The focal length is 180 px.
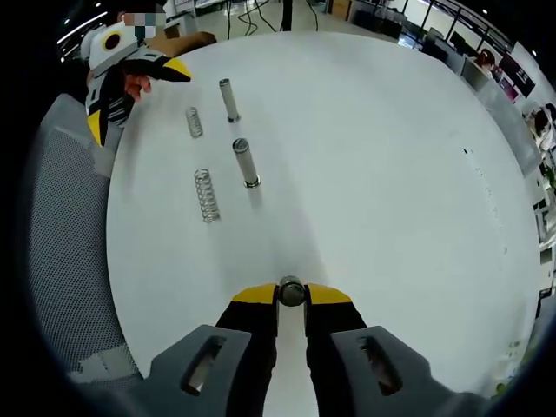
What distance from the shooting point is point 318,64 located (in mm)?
263

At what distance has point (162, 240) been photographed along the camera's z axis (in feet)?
0.501

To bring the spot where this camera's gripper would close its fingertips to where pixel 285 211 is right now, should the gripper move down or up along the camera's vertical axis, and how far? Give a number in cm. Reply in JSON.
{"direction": "up", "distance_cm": 5.7}

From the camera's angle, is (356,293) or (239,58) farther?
(239,58)

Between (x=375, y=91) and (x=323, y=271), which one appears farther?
(x=375, y=91)

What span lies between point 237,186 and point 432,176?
240 millimetres

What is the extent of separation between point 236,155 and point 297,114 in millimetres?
125

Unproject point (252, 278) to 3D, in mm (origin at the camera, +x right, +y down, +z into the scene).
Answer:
(-27, 60, 144)

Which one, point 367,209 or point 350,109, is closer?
point 367,209

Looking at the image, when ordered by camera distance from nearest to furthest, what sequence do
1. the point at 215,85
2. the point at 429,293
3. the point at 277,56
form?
the point at 429,293, the point at 215,85, the point at 277,56

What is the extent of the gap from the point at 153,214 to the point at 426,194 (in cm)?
31.4

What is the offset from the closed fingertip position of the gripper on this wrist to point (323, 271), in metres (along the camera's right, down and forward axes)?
(0.028, -0.007, 0.021)

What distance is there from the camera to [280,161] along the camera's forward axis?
18.3 centimetres

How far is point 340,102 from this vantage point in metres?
0.221

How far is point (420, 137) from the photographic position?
207 mm

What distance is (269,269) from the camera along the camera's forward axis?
0.146 metres

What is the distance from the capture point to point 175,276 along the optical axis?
0.462ft

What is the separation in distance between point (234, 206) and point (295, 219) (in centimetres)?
5.7

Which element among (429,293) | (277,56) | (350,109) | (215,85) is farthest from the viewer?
(277,56)

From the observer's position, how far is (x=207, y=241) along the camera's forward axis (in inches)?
6.05

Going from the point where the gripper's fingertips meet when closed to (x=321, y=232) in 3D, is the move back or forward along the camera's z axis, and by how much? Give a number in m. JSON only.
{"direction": "forward", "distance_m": 0.033}

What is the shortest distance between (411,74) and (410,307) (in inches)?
19.91

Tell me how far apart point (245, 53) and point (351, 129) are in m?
0.296

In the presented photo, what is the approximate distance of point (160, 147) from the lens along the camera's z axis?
194 mm

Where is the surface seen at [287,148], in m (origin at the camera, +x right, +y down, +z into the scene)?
(0.003, -0.062, 0.189)

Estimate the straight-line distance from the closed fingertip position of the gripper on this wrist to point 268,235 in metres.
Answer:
0.051

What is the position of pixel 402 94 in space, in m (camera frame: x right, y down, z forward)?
(0.222, -0.211, 0.248)
